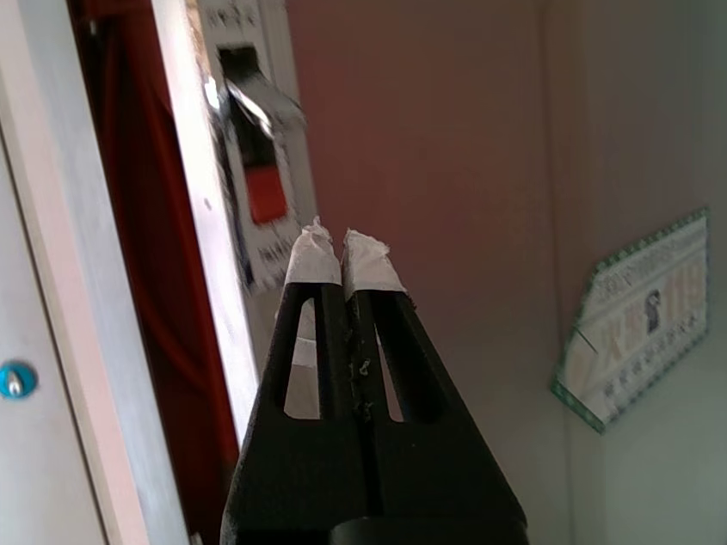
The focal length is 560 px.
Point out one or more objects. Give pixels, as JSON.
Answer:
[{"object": "sticker", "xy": [641, 321]}]

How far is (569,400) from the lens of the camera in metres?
0.652

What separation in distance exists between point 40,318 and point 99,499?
0.264 metres

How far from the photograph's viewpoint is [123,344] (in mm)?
474

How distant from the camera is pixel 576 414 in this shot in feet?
2.159

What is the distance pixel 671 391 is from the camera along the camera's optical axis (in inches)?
25.63

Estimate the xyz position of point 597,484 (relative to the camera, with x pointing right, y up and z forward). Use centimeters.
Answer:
(25.8, -23.7, 66.6)

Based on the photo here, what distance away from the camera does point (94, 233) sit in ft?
1.489

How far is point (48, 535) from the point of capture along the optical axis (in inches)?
28.21

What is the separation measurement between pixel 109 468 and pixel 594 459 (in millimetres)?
585

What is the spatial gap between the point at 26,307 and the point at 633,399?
0.715 metres

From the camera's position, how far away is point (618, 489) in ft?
2.179

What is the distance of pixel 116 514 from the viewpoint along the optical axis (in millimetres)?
717

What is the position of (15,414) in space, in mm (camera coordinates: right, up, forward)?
(-448, -185, 677)
